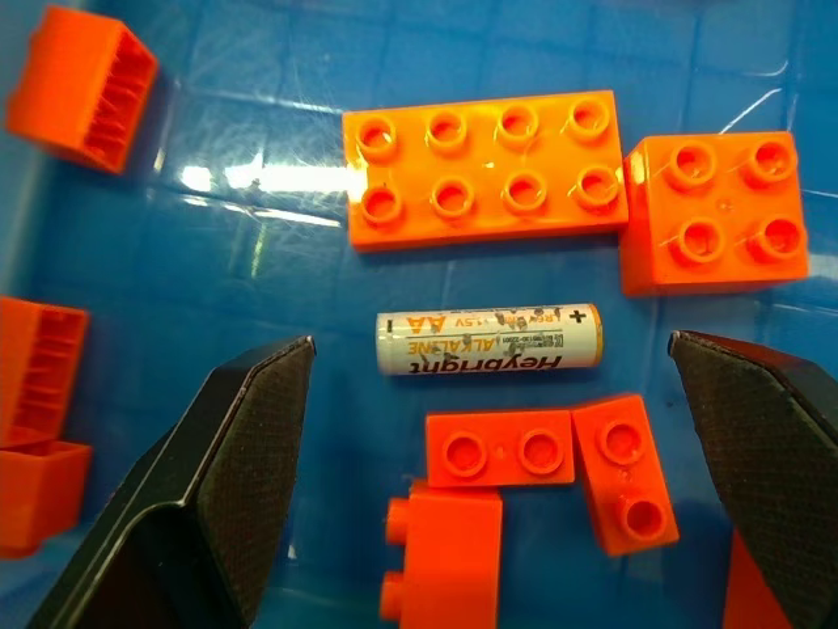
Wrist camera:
3.2 centimeters wide hole, the battery pass or not
Answer: yes
Quick one: is the long orange brick under 1 centimeter wide?
Answer: no
Estimate the actual length of the long orange brick. Give it in centimeters.
Answer: 6.1 centimeters
Between the long orange brick and the battery, what's the distance? Give it in centimeters.
Answer: 3.8 centimeters
The battery length? Give it in centimeters.
Answer: 4.6 centimeters
